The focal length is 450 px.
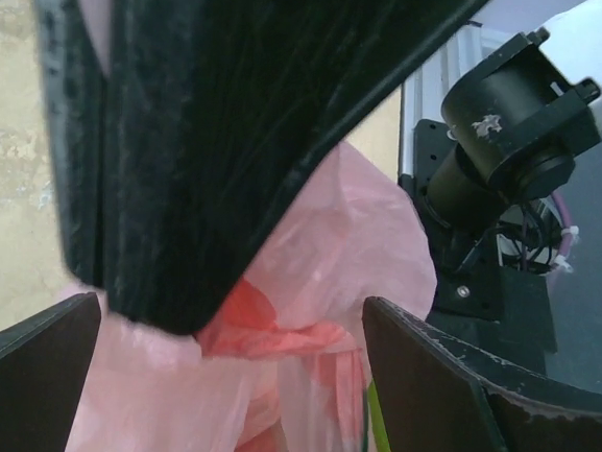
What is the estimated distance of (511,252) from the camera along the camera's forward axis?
39.7cm

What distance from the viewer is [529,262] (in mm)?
394

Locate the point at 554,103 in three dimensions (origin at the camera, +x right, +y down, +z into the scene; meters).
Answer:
(0.145, -0.070, 0.274)

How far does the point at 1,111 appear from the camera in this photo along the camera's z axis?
1.210 ft

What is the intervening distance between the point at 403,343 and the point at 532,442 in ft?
0.171

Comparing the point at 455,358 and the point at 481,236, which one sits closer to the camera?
the point at 455,358

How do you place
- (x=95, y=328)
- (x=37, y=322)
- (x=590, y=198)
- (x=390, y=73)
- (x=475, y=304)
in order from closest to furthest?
1. (x=390, y=73)
2. (x=37, y=322)
3. (x=95, y=328)
4. (x=475, y=304)
5. (x=590, y=198)

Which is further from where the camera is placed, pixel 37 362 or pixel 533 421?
pixel 37 362

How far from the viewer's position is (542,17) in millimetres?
564

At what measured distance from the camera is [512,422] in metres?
0.070

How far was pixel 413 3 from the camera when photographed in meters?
0.059

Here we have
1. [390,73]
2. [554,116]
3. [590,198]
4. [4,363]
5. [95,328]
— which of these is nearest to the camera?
[390,73]

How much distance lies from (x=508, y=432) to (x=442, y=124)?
42.8 cm

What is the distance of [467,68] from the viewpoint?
0.532 m

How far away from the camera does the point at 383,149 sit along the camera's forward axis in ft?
1.449

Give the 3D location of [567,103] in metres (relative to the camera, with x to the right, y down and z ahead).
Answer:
(0.150, -0.069, 0.271)

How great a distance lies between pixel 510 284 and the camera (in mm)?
379

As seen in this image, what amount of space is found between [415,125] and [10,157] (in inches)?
14.75

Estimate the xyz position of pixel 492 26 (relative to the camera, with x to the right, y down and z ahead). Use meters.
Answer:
(0.236, -0.247, 0.585)

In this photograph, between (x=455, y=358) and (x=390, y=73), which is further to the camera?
(x=455, y=358)

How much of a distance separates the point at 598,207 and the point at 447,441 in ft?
1.441

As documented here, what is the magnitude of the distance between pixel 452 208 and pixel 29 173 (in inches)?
13.43
